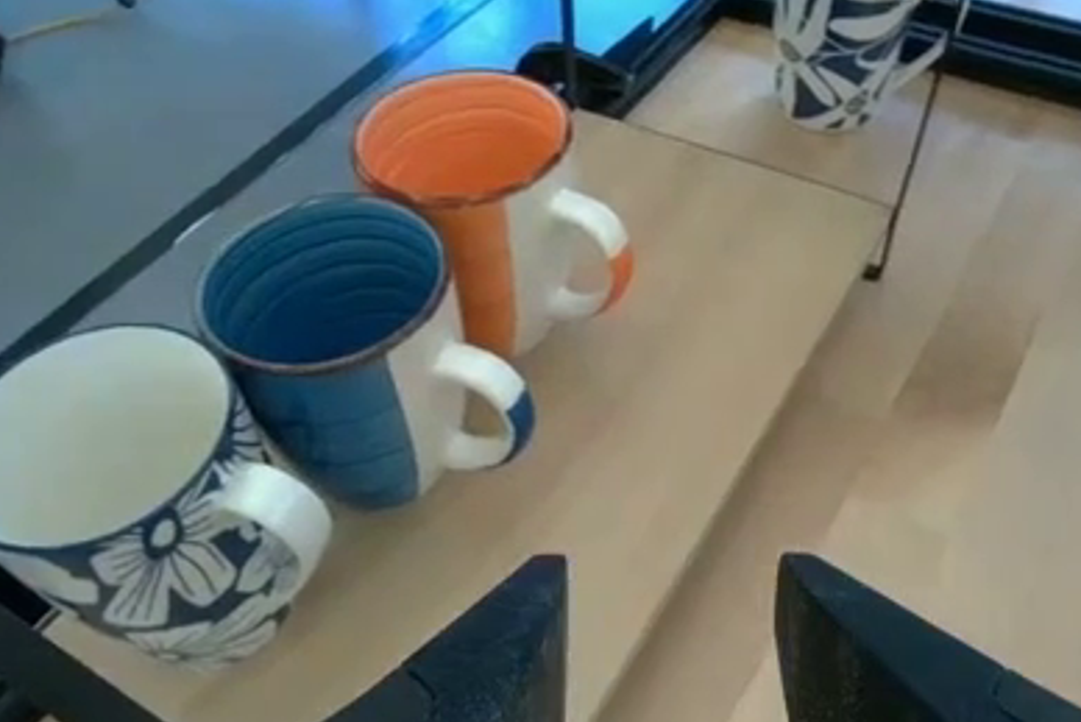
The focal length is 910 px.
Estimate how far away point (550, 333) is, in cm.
42.4
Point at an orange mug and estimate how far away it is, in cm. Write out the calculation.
Position in the image: (461, 140)
Edges: (422, 79), (579, 319)
Span in the image = sqrt((579 - 422)^2 + (319 - 79)^2) = 287 px
True span ≈ 11.9 cm
Distance from the camera = focal length * true span / span in the image = 910 * 11.9 / 287 = 37.7 cm
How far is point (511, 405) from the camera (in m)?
0.307
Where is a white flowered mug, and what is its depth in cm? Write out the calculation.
Position in the image: (115, 489)
Edges: (11, 370), (279, 618)
Span in the image = sqrt((279 - 11)^2 + (618 - 370)^2) = 365 px
True span ≈ 11.8 cm
Distance from the camera = focal length * true span / span in the image = 910 * 11.8 / 365 = 29.4 cm
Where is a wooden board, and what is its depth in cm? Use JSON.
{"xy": [661, 380], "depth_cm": 40.7}
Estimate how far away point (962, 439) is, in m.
0.436
